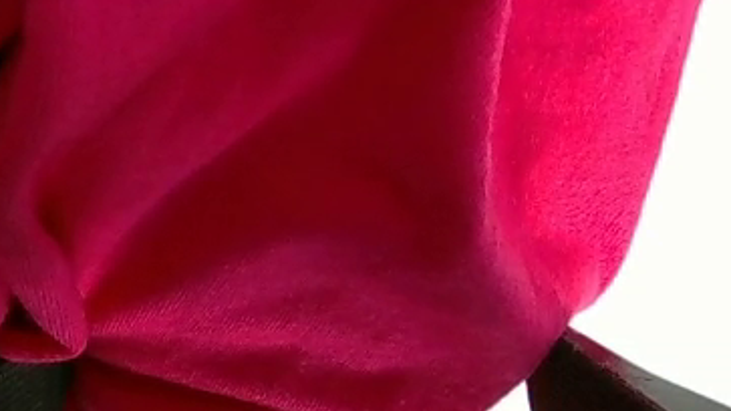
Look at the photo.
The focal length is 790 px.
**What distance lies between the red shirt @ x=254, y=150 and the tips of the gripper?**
5.7 cm.

